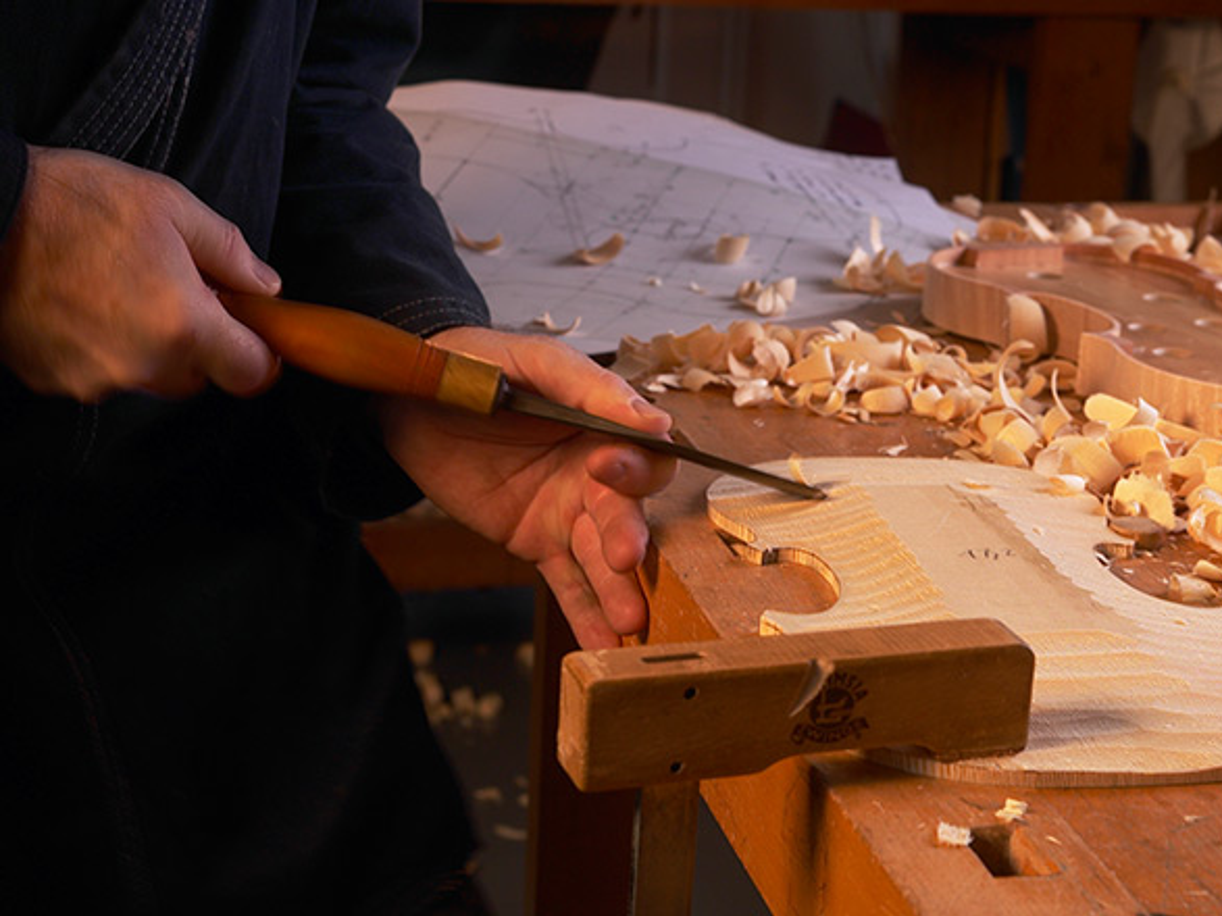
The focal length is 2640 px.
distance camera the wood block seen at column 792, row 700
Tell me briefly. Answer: It's roughly 956 millimeters from the lens.
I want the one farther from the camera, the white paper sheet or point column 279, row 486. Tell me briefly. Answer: The white paper sheet is the more distant one.
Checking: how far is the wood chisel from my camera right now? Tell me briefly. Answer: Roughly 1135 millimeters.
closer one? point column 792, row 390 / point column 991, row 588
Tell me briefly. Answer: Point column 991, row 588 is in front.
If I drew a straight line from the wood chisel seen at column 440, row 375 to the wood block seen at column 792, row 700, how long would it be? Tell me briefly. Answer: I'd say 269 millimeters.
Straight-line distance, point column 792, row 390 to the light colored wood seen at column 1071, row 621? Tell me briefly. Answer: Looks like 369 millimeters.
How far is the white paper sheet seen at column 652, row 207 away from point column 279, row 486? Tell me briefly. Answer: Approximately 495 millimeters.
